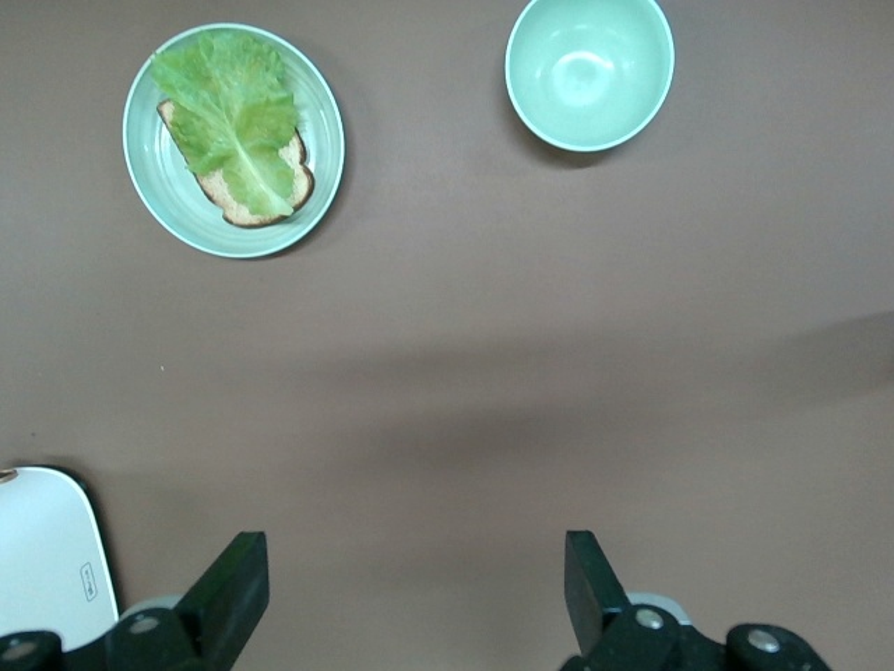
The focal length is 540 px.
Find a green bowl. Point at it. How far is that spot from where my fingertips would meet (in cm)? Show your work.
Where the fingertips would meet: pixel (417, 546), depth ≈ 16.4 cm
Green bowl: pixel (588, 62), depth ≈ 46.8 cm
Forward = object depth − fingertip depth = 46.8 − 16.4 = 30.4 cm
Right of the fingertips ≈ 13.0 cm
Down from the fingertips ≈ -30.5 cm
Straight-line distance = √(forward² + right² + down²) = √(30.4² + 13.0² + (-30.5)²) = 45.0 cm
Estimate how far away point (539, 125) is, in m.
0.47
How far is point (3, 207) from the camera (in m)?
0.52
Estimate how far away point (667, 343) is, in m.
0.52
